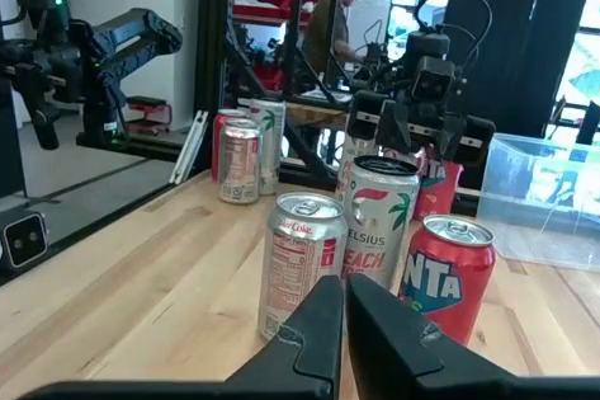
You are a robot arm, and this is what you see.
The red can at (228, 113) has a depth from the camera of six hundred forty-four millimetres.
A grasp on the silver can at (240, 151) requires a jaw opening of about fifty-seven millimetres.
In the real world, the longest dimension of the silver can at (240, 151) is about one hundred twenty-seven millimetres.
